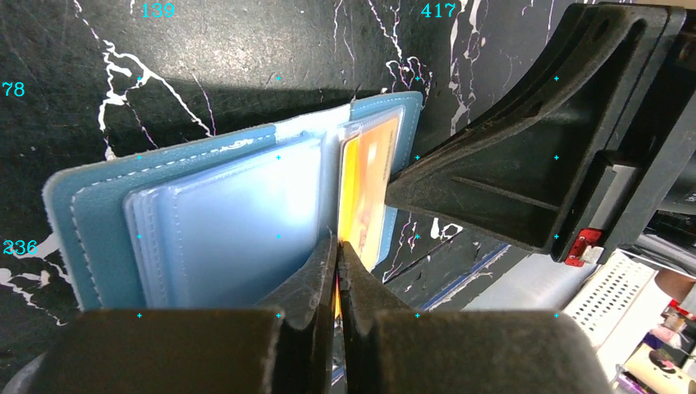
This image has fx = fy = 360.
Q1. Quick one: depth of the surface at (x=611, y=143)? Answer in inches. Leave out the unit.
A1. 5.2

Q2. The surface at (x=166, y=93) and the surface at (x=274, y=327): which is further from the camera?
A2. surface at (x=166, y=93)

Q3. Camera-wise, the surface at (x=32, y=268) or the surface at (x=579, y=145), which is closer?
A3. surface at (x=32, y=268)

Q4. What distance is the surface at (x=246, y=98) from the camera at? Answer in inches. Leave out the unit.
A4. 5.0

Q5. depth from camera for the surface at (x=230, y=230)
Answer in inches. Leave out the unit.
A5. 4.4

